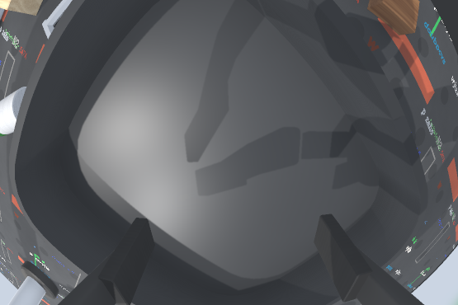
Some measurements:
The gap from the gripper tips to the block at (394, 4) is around 180 mm.
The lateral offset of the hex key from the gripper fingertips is 129 mm left.
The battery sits 182 mm from the gripper's fingertips.
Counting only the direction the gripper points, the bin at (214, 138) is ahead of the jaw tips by 44 mm.
